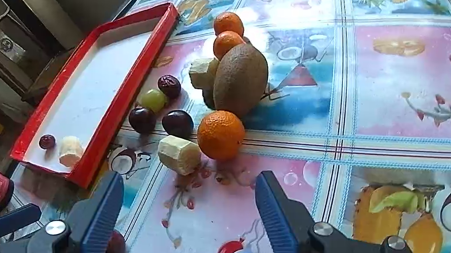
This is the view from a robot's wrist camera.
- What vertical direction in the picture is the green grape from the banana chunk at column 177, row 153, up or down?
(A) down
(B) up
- B
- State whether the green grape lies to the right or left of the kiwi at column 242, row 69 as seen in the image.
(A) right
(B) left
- B
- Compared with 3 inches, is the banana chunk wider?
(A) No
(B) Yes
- A
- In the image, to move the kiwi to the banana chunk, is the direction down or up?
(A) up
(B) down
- B
